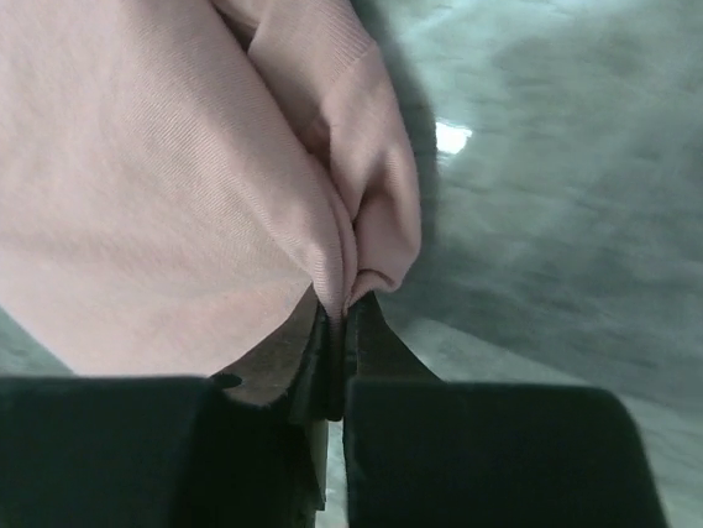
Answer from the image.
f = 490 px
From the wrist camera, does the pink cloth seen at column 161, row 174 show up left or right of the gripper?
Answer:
left
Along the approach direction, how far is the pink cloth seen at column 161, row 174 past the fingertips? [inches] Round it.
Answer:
1 inch
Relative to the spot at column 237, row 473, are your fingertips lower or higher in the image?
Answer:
higher
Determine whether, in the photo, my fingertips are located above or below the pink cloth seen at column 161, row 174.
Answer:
below
